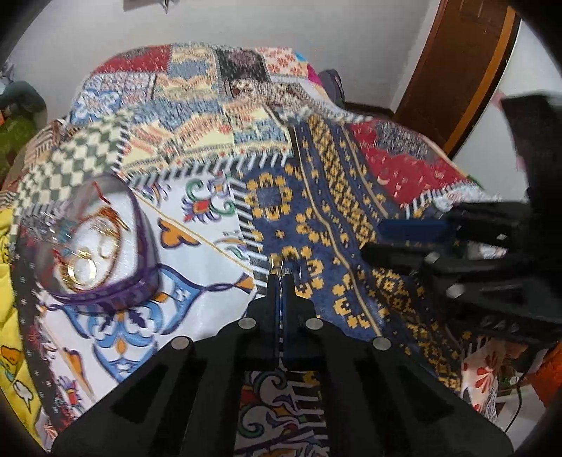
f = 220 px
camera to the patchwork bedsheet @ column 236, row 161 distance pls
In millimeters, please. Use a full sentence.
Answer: The distance between the lens and the patchwork bedsheet @ column 236, row 161 is 179 mm.
